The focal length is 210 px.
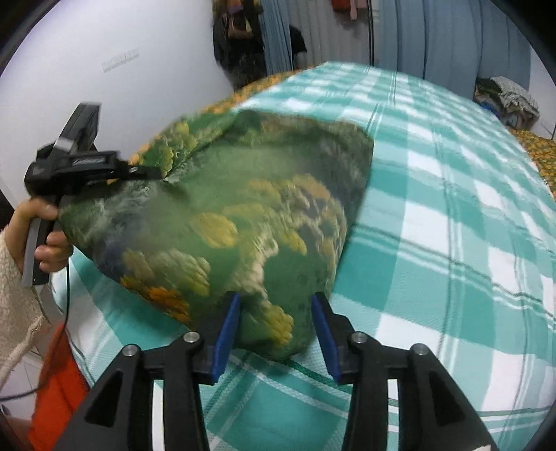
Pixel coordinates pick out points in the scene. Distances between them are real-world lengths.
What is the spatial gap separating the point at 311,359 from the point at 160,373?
0.416 feet

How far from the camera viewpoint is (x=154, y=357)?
0.07 m

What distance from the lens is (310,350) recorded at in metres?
0.16

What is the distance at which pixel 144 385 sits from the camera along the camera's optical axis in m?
0.05

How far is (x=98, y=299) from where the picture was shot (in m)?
0.21

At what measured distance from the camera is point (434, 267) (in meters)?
0.19

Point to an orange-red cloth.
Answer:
[59,382]

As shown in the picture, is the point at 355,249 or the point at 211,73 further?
the point at 211,73

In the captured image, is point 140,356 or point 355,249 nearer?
point 140,356

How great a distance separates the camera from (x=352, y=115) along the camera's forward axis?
436 mm

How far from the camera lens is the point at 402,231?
0.22 meters

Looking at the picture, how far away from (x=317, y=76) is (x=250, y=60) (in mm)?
1569

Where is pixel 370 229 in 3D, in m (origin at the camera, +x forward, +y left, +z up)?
(0.230, -0.111, 0.012)

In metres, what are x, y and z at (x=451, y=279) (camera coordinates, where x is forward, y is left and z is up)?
(0.178, -0.199, -0.045)

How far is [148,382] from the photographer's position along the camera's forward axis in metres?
0.06

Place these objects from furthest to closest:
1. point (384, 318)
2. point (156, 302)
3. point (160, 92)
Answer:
point (160, 92), point (384, 318), point (156, 302)

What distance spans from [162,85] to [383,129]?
2011 mm

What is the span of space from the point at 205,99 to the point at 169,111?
20.10 inches
